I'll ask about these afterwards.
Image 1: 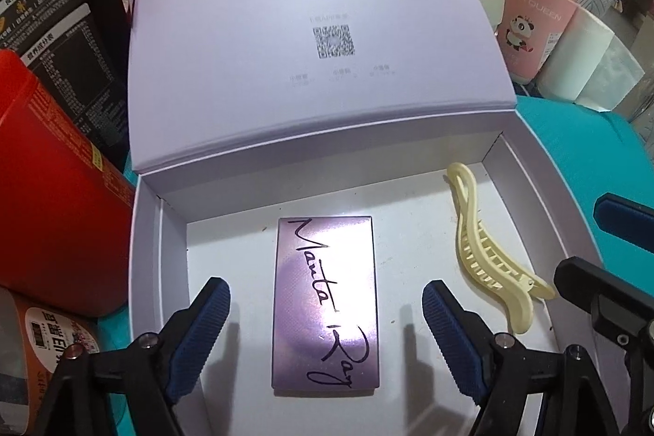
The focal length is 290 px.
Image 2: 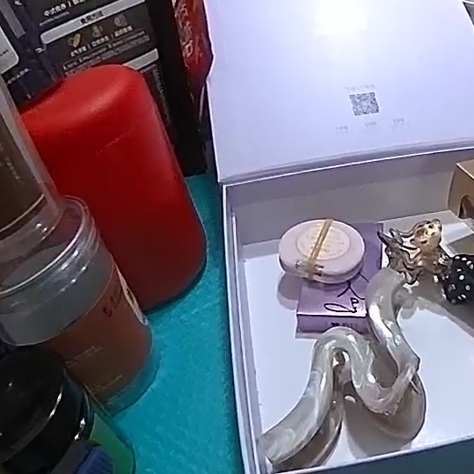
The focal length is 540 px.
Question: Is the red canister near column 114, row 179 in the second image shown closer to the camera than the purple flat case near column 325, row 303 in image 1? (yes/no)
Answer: no

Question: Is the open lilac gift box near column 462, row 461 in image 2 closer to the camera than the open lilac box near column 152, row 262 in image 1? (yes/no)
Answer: no

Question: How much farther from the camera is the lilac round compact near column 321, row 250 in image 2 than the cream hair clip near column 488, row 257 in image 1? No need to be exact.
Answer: 21 cm

